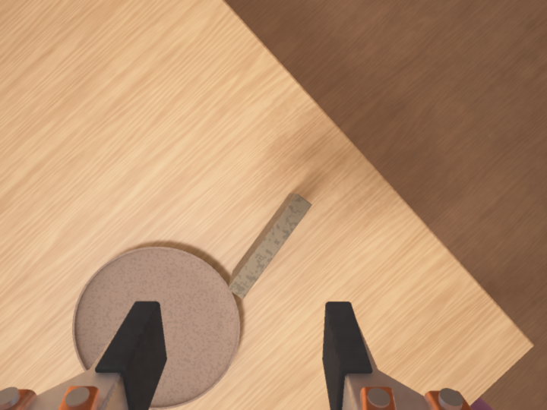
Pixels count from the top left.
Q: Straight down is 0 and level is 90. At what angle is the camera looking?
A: 3°.
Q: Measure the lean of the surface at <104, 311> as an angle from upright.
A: 90°.
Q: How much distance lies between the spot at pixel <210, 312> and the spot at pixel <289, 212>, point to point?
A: 5.1 inches.
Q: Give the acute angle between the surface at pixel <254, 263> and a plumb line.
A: 90°.
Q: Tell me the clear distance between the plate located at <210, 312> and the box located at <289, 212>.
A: 0.4 inches.
